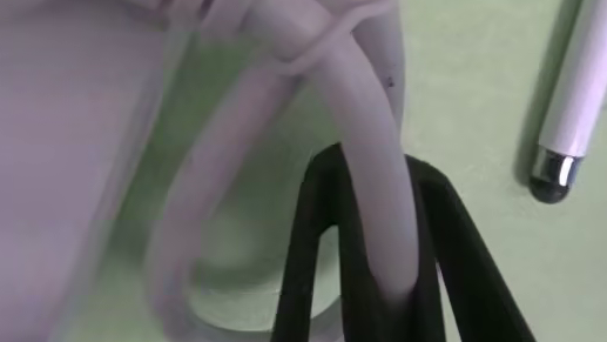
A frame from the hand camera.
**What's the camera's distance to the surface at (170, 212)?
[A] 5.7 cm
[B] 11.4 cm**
[B] 11.4 cm

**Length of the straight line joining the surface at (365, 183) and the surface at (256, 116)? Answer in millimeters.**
18 mm

